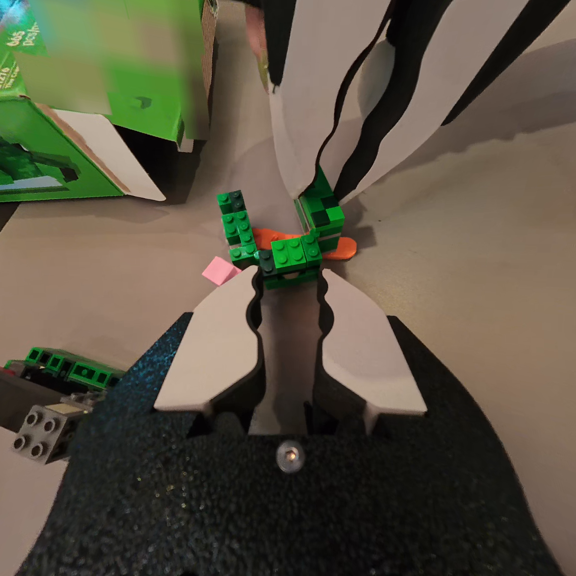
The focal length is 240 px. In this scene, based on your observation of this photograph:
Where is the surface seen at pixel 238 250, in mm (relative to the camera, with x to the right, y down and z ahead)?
(-28, -21, 138)

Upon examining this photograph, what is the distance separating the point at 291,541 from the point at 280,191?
18.9 centimetres

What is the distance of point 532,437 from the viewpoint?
12.5 cm

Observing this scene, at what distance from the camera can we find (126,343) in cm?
15.8

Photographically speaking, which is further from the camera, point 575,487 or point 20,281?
point 20,281

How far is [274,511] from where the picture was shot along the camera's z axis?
42mm

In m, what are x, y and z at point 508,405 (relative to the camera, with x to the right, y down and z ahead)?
(0.119, 0.064, 0.131)

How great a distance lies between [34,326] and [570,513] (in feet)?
1.06

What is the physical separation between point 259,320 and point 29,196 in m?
0.23

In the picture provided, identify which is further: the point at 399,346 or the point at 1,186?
the point at 1,186

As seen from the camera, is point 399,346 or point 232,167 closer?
point 399,346

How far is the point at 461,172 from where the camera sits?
181mm

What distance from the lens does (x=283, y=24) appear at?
6.8cm

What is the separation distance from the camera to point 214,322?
8.9 centimetres

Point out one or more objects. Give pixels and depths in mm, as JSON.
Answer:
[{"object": "green brick assembly", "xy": [292, 249], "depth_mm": 127}]

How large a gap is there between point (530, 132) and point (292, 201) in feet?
0.63

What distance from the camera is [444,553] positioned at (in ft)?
0.13

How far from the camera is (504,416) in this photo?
12.9 cm
